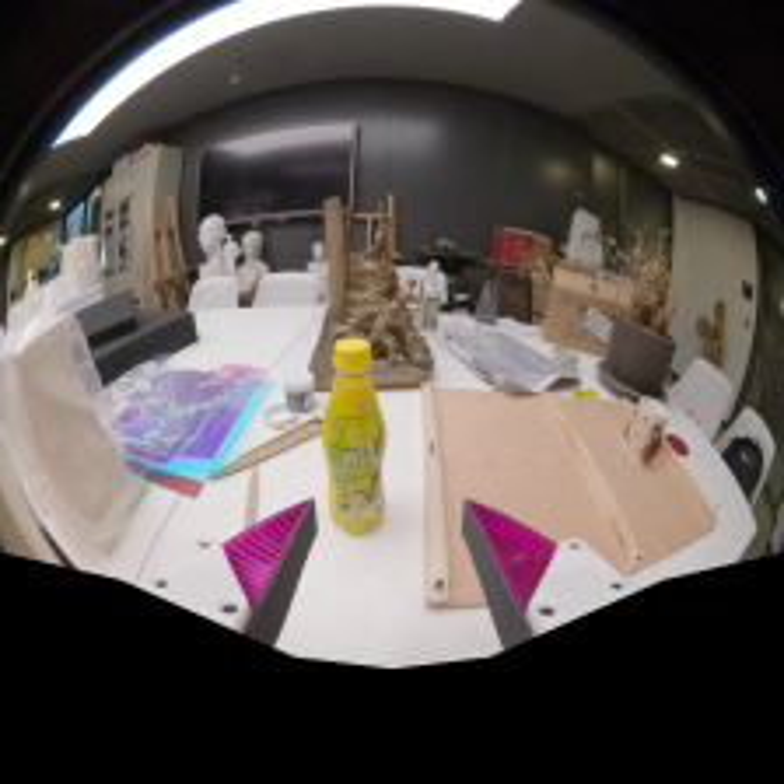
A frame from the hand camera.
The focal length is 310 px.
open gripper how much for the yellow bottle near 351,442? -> about 5.3 centimeters
